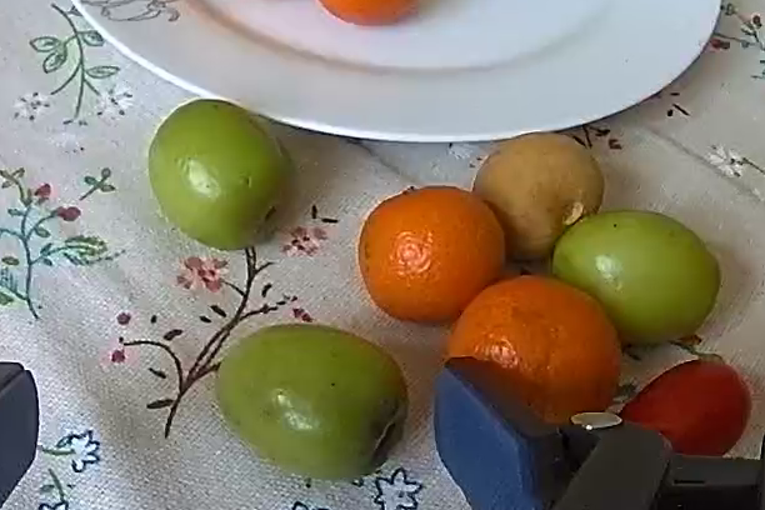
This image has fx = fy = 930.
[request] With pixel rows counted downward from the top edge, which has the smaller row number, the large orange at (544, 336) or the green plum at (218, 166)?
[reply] the green plum
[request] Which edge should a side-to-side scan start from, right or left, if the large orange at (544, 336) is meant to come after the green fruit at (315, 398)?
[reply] left
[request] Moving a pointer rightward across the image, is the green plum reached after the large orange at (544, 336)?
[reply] no
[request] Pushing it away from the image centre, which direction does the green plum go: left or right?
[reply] left
